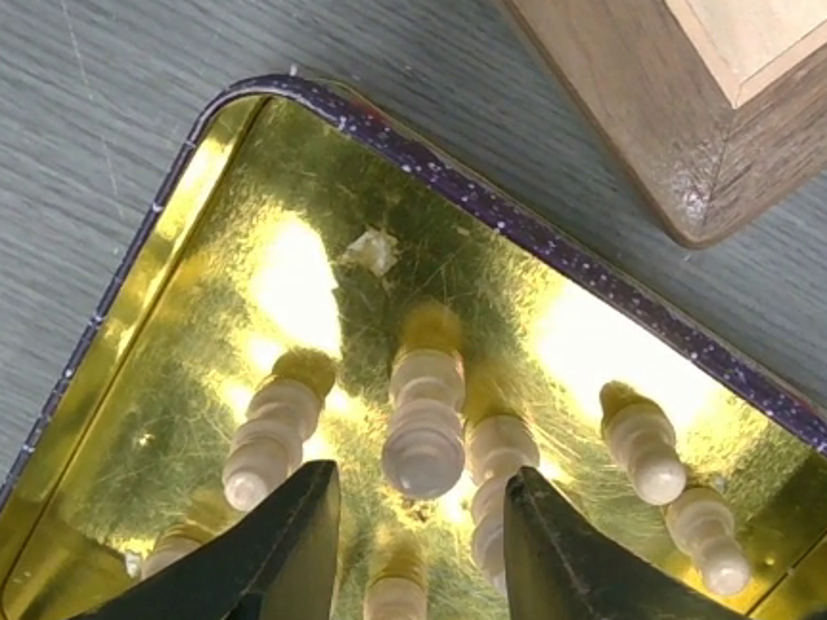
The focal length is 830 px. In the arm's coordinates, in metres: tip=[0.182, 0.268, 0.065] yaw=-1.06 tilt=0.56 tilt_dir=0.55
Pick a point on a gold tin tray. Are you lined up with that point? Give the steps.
Gold tin tray: pixel (242, 287)
Spot straight below the gripper: (416, 468)
Gap right in the picture ≈ -0.041 m
Gap up in the picture ≈ 0.024 m
Picture right, in the arm's axes = (cos(yaw), sin(yaw)) = (cos(-1.06), sin(-1.06)) = (0.489, -0.872)
Picture up, in the arm's axes = (-sin(yaw), cos(yaw)) = (0.872, 0.489)
Move = gap right · picture right + gap up · picture up = -0.041 · (0.489, -0.872) + 0.024 · (0.872, 0.489) = (0.001, 0.047) m
Target = tip + move = (0.182, 0.268) + (0.001, 0.047) = (0.183, 0.315) m
Length of the move = √(0.001² + 0.047²) = 0.047 m
Lined up (within 0.02 m)? 0.047 ≥ 0.02, so no
